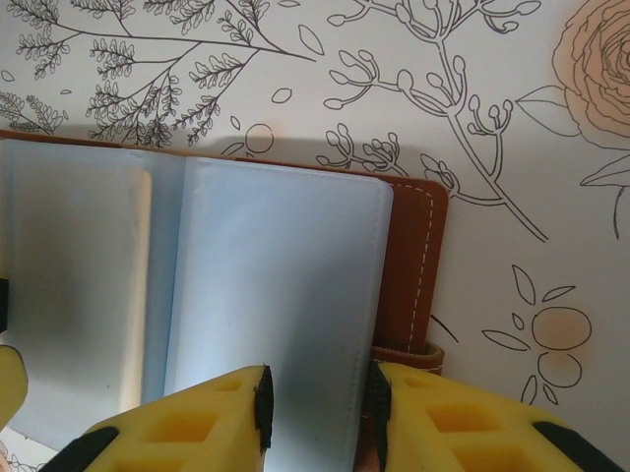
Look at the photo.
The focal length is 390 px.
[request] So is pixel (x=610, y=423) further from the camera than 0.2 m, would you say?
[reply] no
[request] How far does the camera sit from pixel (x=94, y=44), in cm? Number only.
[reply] 13.0
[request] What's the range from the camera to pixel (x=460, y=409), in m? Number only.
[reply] 0.071
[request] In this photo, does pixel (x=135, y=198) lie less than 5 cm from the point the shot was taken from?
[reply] no
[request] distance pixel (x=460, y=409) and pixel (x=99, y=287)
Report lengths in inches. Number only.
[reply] 4.1
